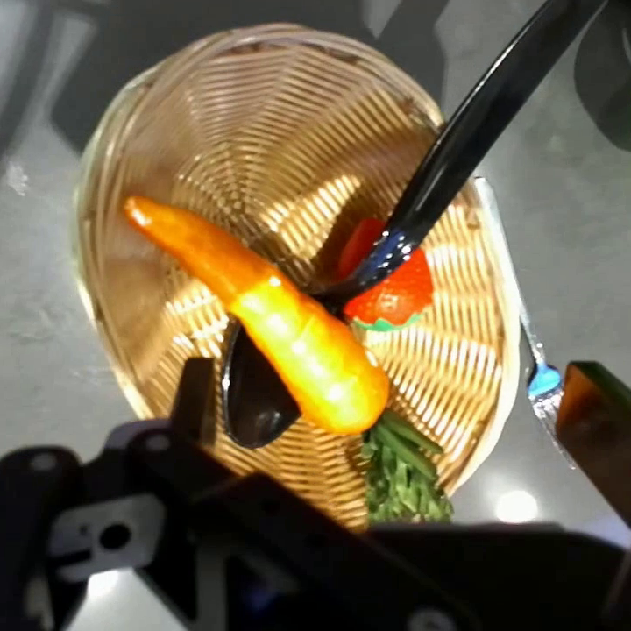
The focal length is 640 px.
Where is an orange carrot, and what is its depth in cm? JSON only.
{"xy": [336, 382], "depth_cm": 22.9}
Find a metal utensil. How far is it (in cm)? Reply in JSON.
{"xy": [542, 379], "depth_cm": 42.6}
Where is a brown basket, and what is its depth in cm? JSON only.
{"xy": [270, 132], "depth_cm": 27.2}
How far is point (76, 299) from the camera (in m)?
0.363
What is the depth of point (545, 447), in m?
0.448
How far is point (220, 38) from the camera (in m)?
0.219
